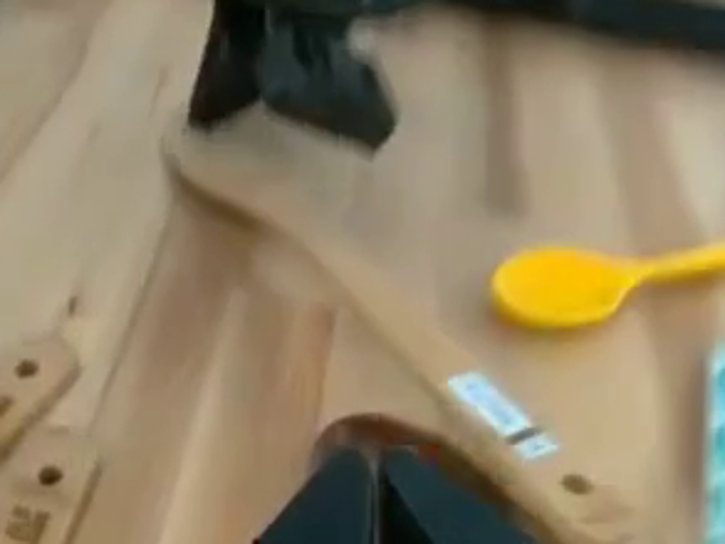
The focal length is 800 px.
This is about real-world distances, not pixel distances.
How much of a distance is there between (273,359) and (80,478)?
0.089 m

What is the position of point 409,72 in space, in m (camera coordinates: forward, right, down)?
(0.496, 0.027, -0.118)

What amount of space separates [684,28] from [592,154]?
0.174 meters

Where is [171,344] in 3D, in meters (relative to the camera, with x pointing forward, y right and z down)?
(0.305, -0.074, 0.028)

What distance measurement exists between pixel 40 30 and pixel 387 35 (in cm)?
21.1

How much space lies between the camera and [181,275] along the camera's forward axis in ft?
1.095

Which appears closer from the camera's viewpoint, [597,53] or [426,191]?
[426,191]

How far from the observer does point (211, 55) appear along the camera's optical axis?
0.381 metres

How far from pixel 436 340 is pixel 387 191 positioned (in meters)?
0.101

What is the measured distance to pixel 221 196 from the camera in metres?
0.378

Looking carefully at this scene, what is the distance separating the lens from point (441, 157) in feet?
1.430

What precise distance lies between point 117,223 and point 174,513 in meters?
0.149

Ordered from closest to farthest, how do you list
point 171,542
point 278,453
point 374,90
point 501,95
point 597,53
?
1. point 171,542
2. point 278,453
3. point 374,90
4. point 501,95
5. point 597,53

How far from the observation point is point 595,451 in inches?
11.99

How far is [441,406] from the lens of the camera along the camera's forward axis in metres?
0.307

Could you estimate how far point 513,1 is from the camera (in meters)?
0.571

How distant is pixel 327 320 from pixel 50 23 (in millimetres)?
273

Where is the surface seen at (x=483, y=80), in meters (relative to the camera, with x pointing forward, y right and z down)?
(0.507, 0.072, -0.115)

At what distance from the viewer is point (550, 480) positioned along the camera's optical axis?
290 mm

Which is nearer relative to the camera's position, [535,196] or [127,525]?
[127,525]

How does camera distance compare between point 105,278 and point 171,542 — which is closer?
point 171,542

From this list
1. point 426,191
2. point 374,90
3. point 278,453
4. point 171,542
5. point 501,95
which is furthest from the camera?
point 501,95

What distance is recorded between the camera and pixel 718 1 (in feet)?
2.009
